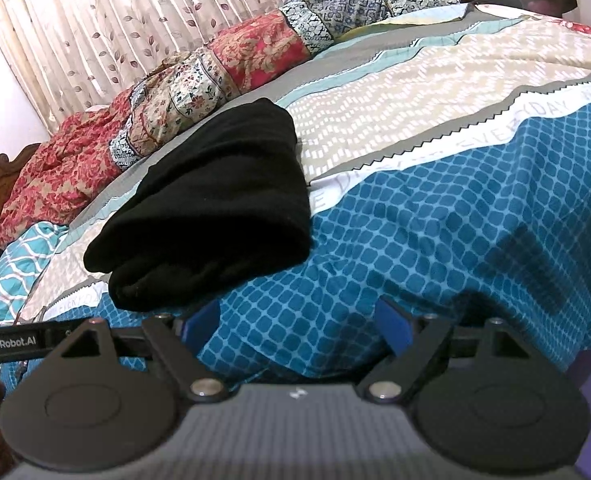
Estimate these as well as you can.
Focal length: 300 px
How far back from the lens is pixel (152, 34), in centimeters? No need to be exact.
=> It's 105 cm away.
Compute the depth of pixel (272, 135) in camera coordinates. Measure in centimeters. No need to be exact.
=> Approximately 27 cm.
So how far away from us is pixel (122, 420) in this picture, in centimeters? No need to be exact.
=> Depth: 4 cm.
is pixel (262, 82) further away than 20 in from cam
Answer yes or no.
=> Yes
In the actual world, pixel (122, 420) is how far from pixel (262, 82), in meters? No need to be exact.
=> Roughly 0.82 m.
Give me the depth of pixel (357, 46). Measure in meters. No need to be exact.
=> Pixel (357, 46) sits about 0.60 m away.
